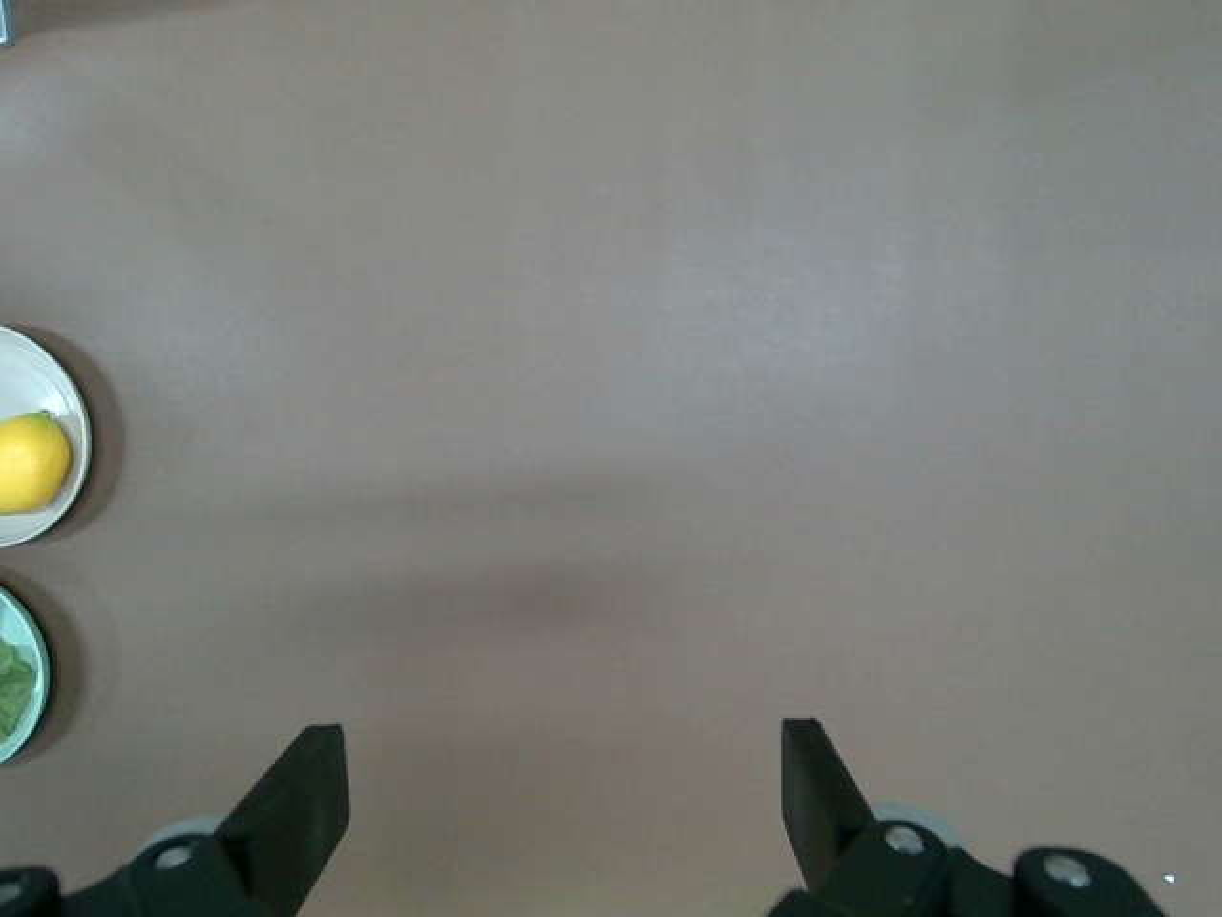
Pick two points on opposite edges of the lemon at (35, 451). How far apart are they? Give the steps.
True span: about 8.2 cm
Edge pixels: (35, 413), (35, 509)
Span in pixels = 509 - 413 = 96 px
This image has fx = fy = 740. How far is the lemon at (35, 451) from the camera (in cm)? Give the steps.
Depth = focal length * true span / span in pixels = 740 * 8.2 / 96 = 63.2 cm
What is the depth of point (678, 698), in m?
0.642
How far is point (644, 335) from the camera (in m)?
0.617
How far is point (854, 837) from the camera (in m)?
0.111
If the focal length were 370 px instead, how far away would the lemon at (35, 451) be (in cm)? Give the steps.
Depth = focal length * true span / span in pixels = 370 * 8.2 / 96 = 31.6 cm
